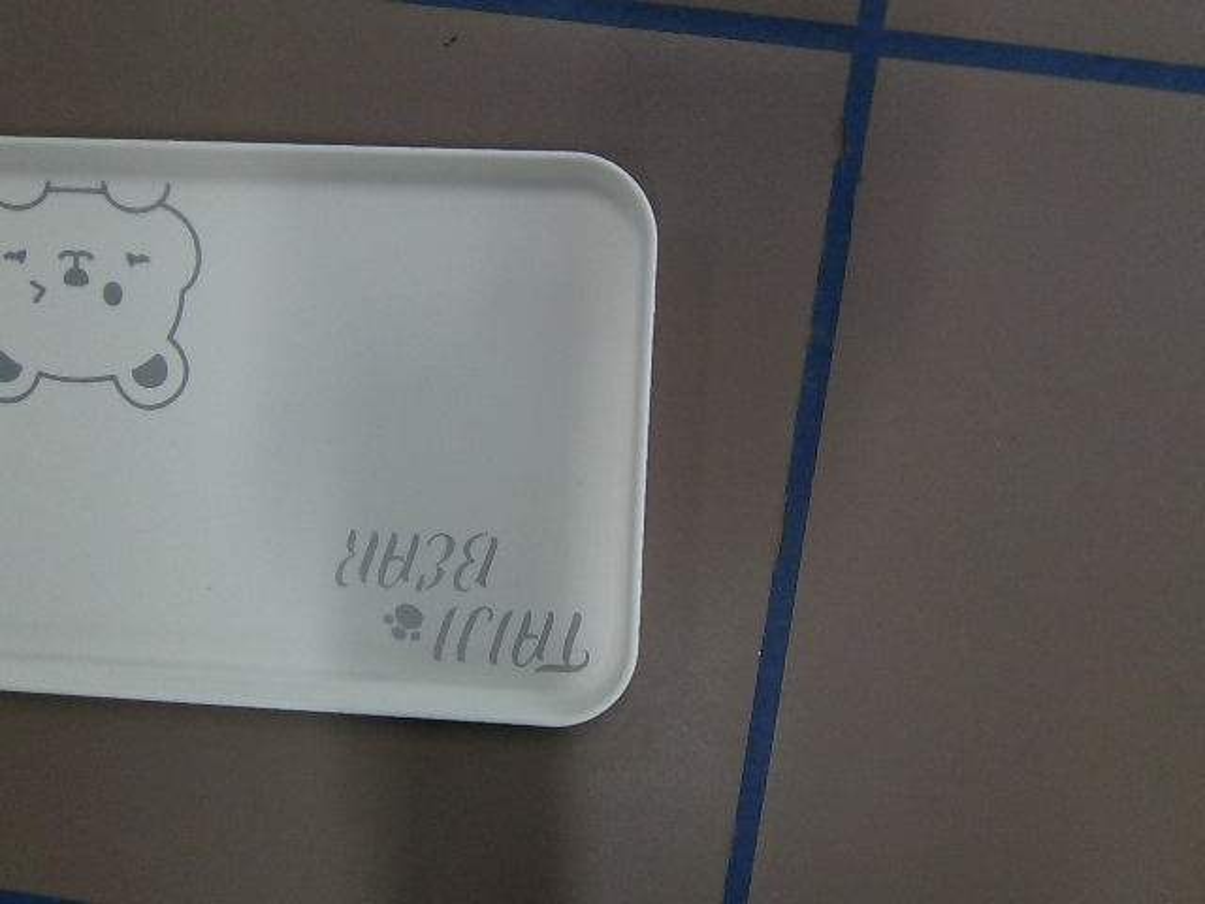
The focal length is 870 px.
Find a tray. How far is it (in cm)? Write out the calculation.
Position in the image: (324, 390)
Opposite edges: (314, 708), (329, 147)
Apparent span = sqrt((329 - 314)^2 + (708 - 147)^2) = 561 px
Real span ≈ 22.5 cm
Depth = focal length * real span / apparent span = 870 * 22.5 / 561 = 34.9 cm
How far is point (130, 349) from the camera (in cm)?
35.3
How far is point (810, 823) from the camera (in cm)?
35.6
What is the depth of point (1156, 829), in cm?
35.0
